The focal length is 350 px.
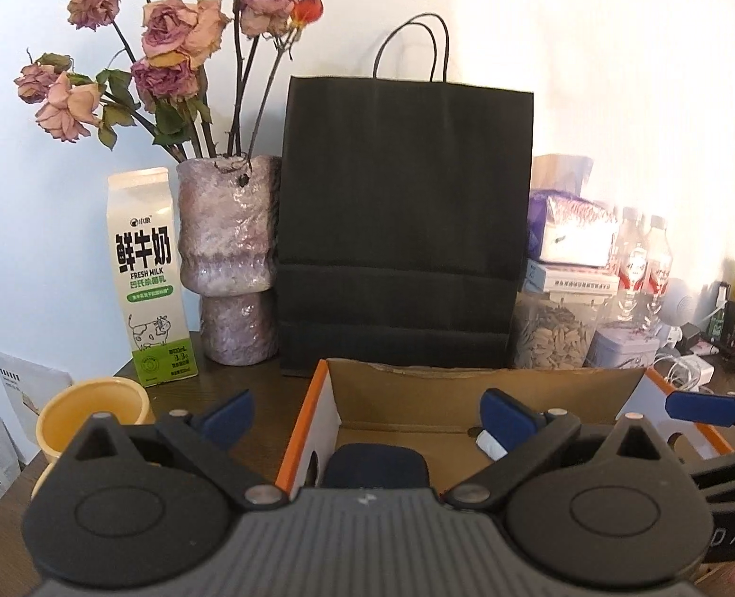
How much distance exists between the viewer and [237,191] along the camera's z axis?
331mm

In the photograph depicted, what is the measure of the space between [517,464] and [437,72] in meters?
0.462

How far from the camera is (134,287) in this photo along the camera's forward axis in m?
0.304

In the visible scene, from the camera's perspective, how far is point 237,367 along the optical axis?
0.400 metres

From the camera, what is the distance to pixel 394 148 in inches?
12.75

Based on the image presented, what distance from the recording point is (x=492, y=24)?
14.04 inches

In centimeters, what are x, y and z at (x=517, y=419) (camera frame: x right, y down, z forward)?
(4.9, 3.9, 10.3)

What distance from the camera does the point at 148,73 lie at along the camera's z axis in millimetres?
211

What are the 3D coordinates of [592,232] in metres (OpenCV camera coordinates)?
(0.239, -0.071, 0.317)

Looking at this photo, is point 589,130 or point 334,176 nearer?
point 334,176

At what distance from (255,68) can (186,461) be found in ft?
1.571

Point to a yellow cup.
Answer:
(94,409)

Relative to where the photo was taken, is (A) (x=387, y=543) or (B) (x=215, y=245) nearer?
(A) (x=387, y=543)

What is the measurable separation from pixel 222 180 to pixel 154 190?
2.99 inches

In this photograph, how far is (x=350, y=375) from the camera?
290 millimetres

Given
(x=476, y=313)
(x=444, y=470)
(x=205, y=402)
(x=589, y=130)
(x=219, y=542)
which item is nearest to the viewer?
(x=219, y=542)

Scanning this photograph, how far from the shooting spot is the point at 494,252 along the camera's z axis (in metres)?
0.343

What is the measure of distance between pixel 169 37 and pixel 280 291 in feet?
0.918
